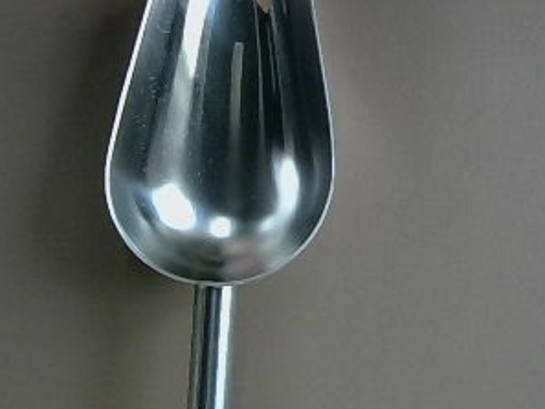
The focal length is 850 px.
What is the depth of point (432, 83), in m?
0.39
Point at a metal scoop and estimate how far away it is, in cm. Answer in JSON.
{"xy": [221, 145], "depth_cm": 38.1}
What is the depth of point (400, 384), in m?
0.40
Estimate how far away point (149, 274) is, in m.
0.40
